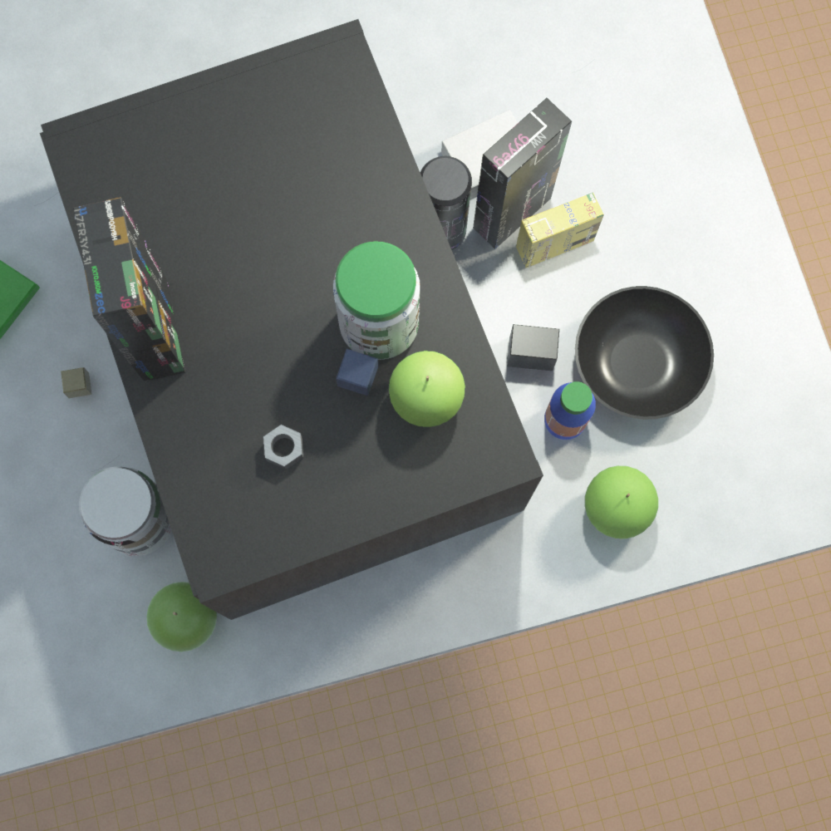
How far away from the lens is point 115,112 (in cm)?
118.8

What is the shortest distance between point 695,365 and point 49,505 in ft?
2.25

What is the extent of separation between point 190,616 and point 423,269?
1.310 ft

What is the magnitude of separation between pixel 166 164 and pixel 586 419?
1.550 feet

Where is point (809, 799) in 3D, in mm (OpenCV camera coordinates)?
(613, 597, 1958)

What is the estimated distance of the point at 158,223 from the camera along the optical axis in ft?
3.81

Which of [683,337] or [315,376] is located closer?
[315,376]

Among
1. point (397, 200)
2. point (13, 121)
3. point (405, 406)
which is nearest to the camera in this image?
point (405, 406)

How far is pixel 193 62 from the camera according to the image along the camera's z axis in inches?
55.65

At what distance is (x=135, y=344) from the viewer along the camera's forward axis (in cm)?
102.6

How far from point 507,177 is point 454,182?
0.236ft

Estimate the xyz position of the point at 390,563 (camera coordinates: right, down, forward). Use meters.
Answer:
(-0.025, 0.151, 1.284)

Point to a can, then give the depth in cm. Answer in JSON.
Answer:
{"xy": [449, 194], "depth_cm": 123.4}

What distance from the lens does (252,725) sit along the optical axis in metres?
1.98

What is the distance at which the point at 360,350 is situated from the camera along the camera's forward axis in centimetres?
111.1

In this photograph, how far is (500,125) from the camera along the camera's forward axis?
1364 mm

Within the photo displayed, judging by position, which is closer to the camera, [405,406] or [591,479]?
[405,406]

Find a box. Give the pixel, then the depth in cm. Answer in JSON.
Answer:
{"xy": [128, 289], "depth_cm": 94.8}

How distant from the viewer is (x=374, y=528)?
1.10 metres
